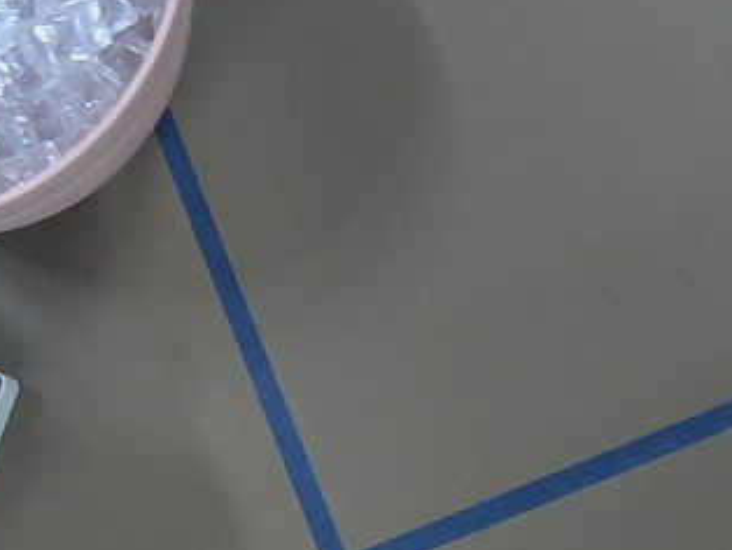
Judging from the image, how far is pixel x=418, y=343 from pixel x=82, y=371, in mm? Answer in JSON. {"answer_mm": 130}
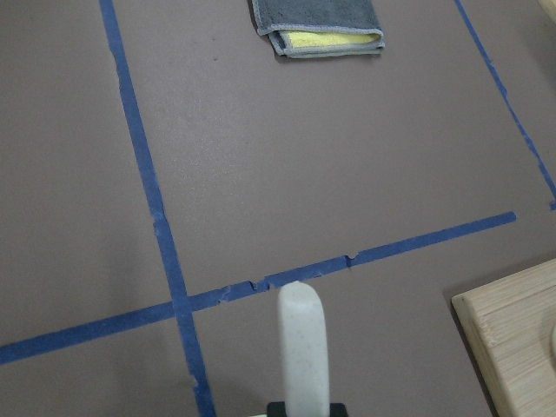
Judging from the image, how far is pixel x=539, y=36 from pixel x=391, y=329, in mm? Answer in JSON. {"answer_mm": 457}
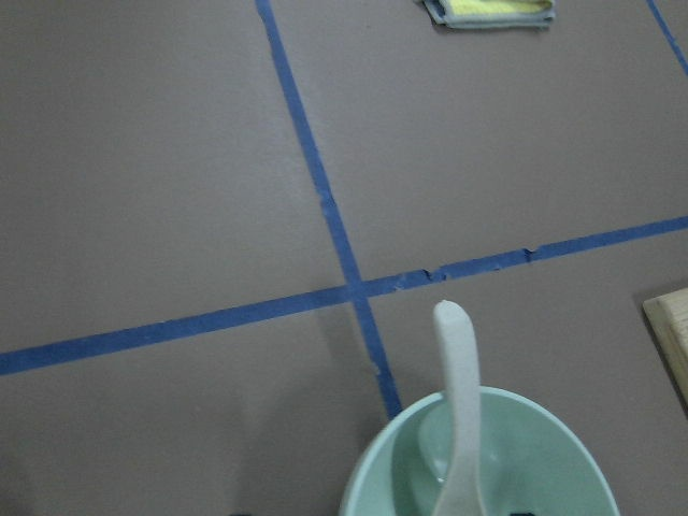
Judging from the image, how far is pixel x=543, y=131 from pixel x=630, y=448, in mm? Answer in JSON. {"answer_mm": 225}
